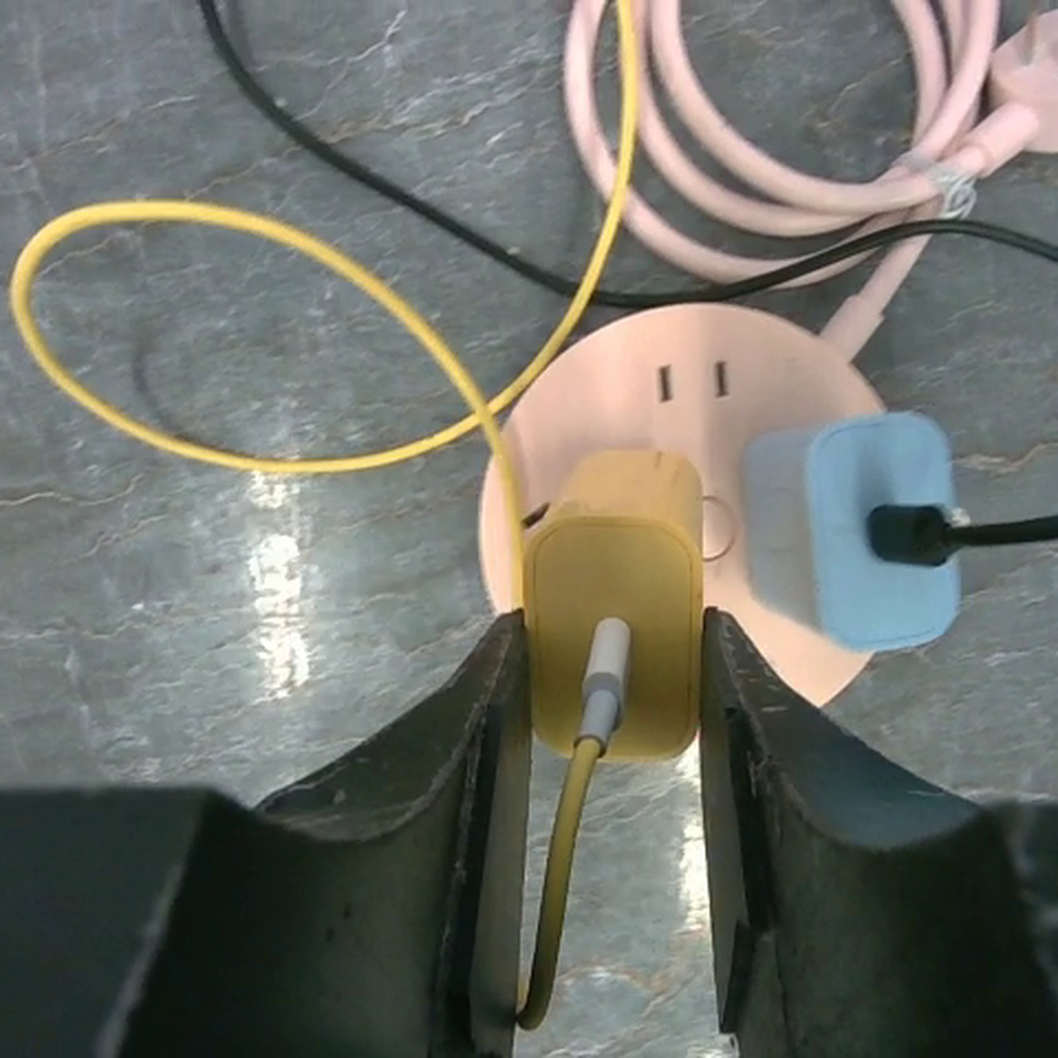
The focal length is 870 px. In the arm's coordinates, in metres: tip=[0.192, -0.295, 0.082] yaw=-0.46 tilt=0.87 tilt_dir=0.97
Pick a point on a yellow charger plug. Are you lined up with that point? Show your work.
Yellow charger plug: pixel (613, 596)
Where the gripper would land if lowered straight down: (620, 640)
Error right in the image ≈ -0.002 m
Error up in the image ≈ 0.009 m
Image right, in the arm's axes = (cos(yaw), sin(yaw)) = (cos(-0.46), sin(-0.46)) = (0.896, -0.444)
Image up, in the arm's axes = (-sin(yaw), cos(yaw)) = (0.444, 0.896)
Move = error right · image right + error up · image up = -0.002 · (0.896, -0.444) + 0.009 · (0.444, 0.896) = (0.002, 0.009) m
New position = tip + move = (0.192, -0.295) + (0.002, 0.009) = (0.194, -0.286) m
Distance to move = √(0.002² + 0.009²) = 0.009 m
Lined up (within 0.02 m)? 0.009 < 0.02, so yes
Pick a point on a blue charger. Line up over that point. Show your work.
Blue charger: pixel (849, 525)
Where the gripper would land if lowered straight down: (620, 640)
Error right in the image ≈ 0.042 m
Error up in the image ≈ 0.020 m
Image right, in the arm's axes = (cos(yaw), sin(yaw)) = (cos(-0.46), sin(-0.46)) = (0.896, -0.444)
Image up, in the arm's axes = (-sin(yaw), cos(yaw)) = (0.444, 0.896)
Move = error right · image right + error up · image up = 0.042 · (0.896, -0.444) + 0.020 · (0.444, 0.896) = (0.047, -0.001) m
New position = tip + move = (0.192, -0.295) + (0.047, -0.001) = (0.239, -0.296) m
Distance to move = √(0.047² + (-0.001)²) = 0.047 m
Lined up to begin with (within 0.02 m)? 0.047 ≥ 0.02, so no
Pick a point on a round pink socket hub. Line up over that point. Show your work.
Round pink socket hub: pixel (684, 375)
Where the gripper would land if lowered straight down: (620, 640)
Error right in the image ≈ 0.021 m
Error up in the image ≈ 0.052 m
Image right, in the arm's axes = (cos(yaw), sin(yaw)) = (cos(-0.46), sin(-0.46)) = (0.896, -0.444)
Image up, in the arm's axes = (-sin(yaw), cos(yaw)) = (0.444, 0.896)
Move = error right · image right + error up · image up = 0.021 · (0.896, -0.444) + 0.052 · (0.444, 0.896) = (0.042, 0.037) m
New position = tip + move = (0.192, -0.295) + (0.042, 0.037) = (0.234, -0.258) m
Distance to move = √(0.042² + 0.037²) = 0.056 m
Lined up to begin with (within 0.02 m)? 0.056 ≥ 0.02, so no
